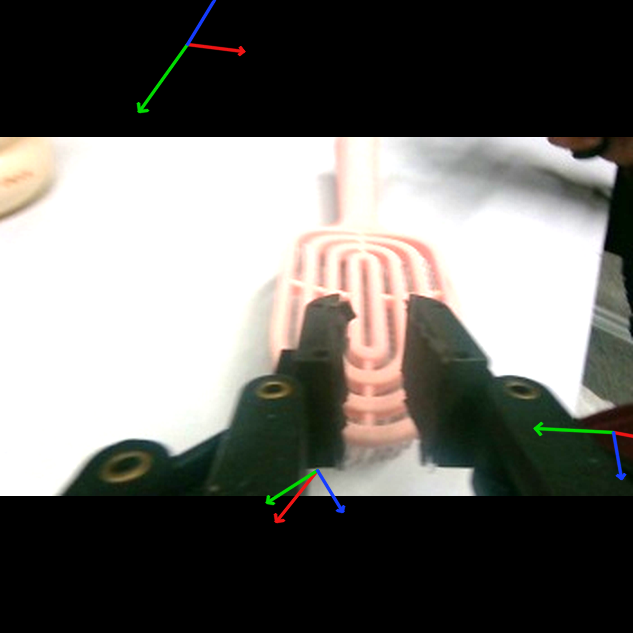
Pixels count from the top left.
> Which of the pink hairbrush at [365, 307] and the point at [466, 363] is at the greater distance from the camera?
As for the pink hairbrush at [365, 307] and the point at [466, 363], the farther away is the pink hairbrush at [365, 307].
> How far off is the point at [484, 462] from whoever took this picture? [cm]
Measured from the camera, the point at [484, 462] is 7.0 centimetres away.
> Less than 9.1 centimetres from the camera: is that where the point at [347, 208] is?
Nope.
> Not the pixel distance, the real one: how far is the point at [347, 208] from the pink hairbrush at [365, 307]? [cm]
The distance separating the point at [347, 208] and the pink hairbrush at [365, 307] is roughly 8.3 centimetres.
